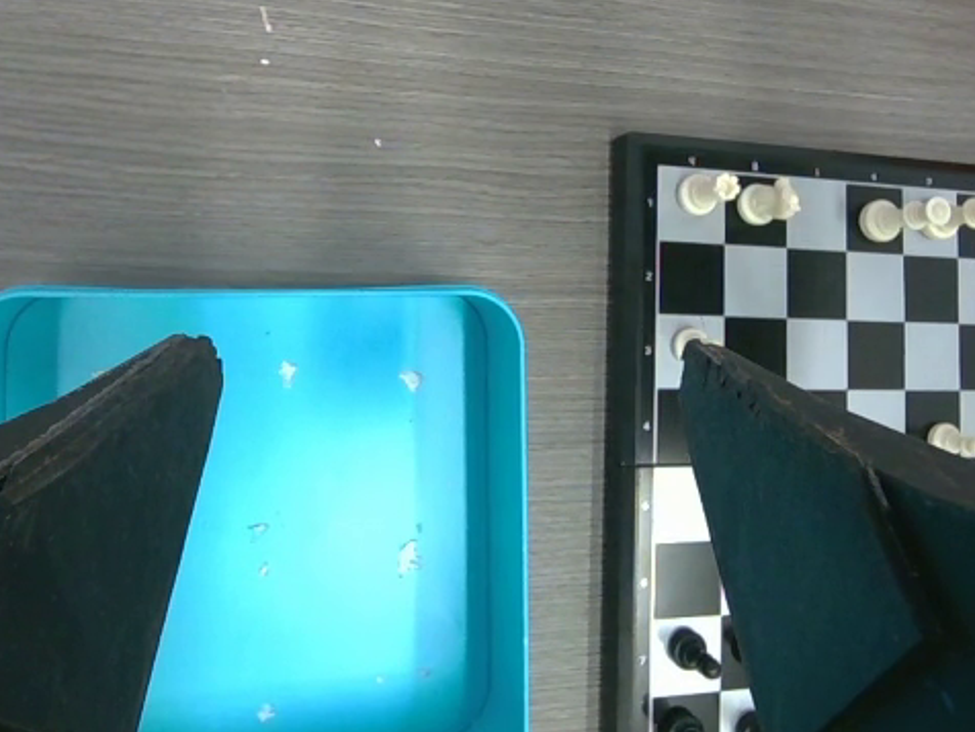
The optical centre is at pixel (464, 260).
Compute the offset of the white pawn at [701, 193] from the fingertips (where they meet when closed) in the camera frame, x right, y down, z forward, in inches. [4.2, -1.9, 7.8]
